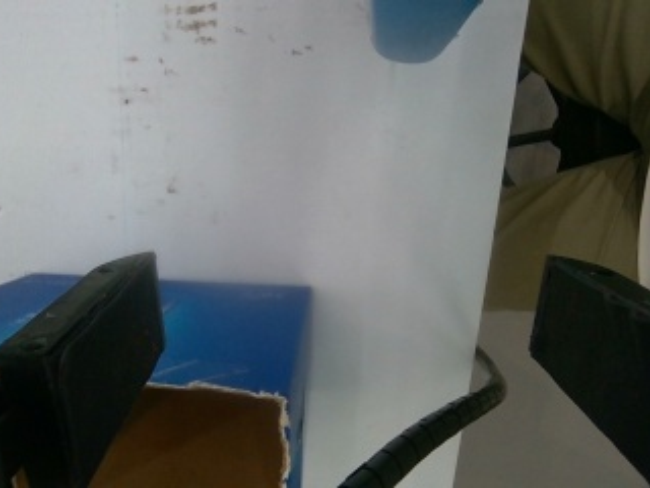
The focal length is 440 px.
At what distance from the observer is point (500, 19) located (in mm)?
318

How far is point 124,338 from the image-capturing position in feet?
0.264

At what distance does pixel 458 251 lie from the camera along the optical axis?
1.162 feet

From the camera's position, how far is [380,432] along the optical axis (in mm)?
391

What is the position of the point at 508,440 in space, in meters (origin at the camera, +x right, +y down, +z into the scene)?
(0.449, 0.481, 1.098)

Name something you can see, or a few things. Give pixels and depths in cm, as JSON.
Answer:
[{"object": "box", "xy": [218, 326], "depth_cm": 27.8}]

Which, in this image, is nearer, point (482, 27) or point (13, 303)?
point (13, 303)

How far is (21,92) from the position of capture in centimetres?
33.7

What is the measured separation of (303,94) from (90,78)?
168 mm

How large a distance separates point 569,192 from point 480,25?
205mm

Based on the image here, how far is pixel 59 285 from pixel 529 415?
3.588ft

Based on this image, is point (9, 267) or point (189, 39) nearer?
point (189, 39)

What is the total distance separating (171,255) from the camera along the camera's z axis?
0.362 meters

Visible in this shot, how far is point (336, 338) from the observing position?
0.373 metres

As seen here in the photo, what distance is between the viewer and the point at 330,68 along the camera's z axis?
328mm

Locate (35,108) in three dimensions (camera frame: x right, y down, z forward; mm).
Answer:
(-232, -108, 340)

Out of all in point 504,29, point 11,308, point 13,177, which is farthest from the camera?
point 13,177

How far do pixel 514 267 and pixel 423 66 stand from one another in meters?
0.252
